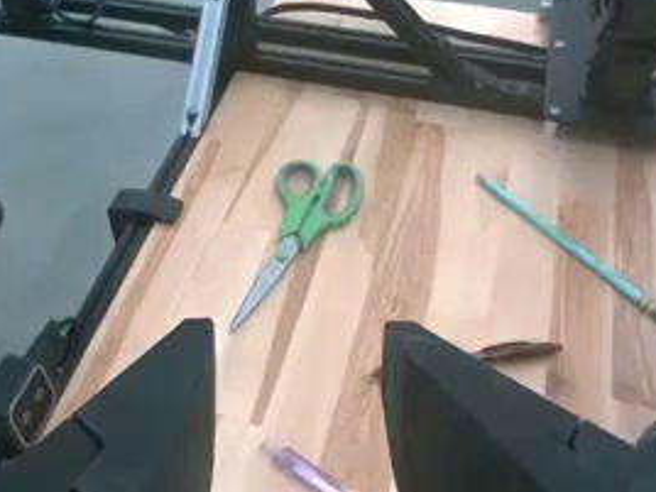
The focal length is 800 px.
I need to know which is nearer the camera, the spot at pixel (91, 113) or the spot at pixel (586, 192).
the spot at pixel (586, 192)
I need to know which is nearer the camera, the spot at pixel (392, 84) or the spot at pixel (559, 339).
the spot at pixel (559, 339)
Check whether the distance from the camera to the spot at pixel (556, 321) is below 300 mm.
no
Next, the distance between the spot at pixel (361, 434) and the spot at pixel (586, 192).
~311 mm
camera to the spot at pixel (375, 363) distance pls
~581 mm
